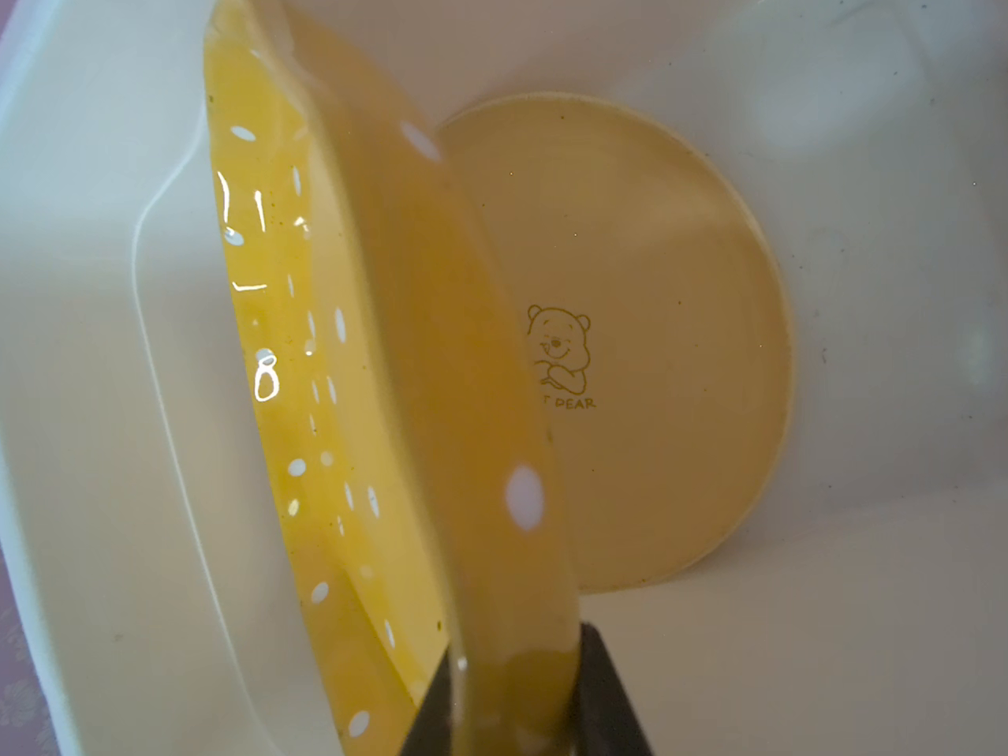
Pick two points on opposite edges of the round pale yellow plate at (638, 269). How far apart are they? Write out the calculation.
Real size ≈ 17.2 cm
Edge pixels: (575, 96), (716, 546)
Size in pixels = √((716 - 575)² + (546 - 96)²) = 472 px
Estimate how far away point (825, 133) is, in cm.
19.8
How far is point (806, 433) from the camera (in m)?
0.211
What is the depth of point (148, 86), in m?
0.149
